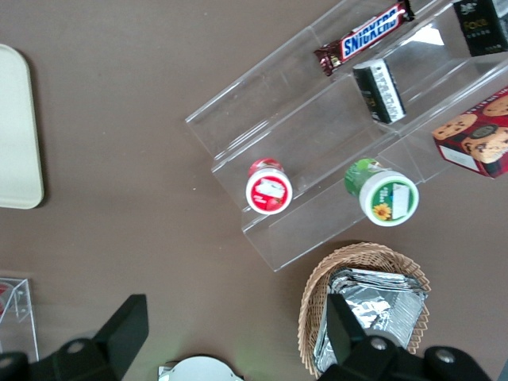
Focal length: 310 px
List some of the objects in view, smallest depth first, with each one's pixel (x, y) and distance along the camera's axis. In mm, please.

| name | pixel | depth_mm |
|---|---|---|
| red cookie box | [475, 140] | 300 |
| green white plastic container | [386, 196] | 302 |
| small black box | [485, 31] | 351 |
| small black box | [377, 86] | 357 |
| red white plastic container | [269, 191] | 363 |
| clear acrylic display stand | [285, 108] | 500 |
| white plastic tray | [21, 176] | 528 |
| silver foil package | [390, 305] | 529 |
| wicker basket | [360, 255] | 544 |
| red white plastic container | [6, 290] | 572 |
| clear acrylic display stand | [17, 333] | 630 |

